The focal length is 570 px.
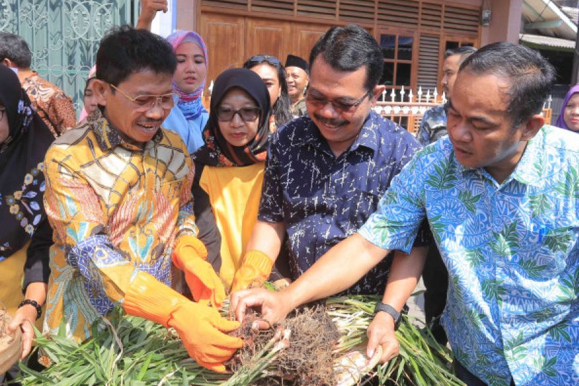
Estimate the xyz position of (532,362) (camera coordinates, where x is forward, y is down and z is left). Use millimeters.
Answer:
(1626, 481, -689)

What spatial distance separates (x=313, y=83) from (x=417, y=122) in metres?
7.27

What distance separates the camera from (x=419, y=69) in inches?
373

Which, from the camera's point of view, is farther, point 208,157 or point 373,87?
point 208,157

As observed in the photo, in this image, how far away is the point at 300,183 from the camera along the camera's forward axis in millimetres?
2089

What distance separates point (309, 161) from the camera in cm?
209

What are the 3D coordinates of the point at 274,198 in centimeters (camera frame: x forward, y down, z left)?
(216, 2, 6)

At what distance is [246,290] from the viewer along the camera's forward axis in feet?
5.60

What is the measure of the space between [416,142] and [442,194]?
418 millimetres

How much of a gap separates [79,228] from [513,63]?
1315 mm

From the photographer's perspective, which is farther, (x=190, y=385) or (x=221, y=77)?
(x=221, y=77)

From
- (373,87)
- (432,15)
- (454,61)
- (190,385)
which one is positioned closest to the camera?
(190,385)

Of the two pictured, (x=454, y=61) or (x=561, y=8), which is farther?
(x=561, y=8)

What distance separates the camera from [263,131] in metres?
2.50

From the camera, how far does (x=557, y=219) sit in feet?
5.11

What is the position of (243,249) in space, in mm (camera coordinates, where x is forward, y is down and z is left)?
(2442, 245, 199)

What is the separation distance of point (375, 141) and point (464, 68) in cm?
54

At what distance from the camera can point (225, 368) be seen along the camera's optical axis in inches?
61.3

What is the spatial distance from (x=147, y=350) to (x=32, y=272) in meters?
0.71

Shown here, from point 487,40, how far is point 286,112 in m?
7.43

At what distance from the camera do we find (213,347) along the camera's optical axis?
4.91ft

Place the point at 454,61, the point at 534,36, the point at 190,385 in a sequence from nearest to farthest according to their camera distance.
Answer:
1. the point at 190,385
2. the point at 454,61
3. the point at 534,36

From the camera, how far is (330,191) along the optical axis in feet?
6.68
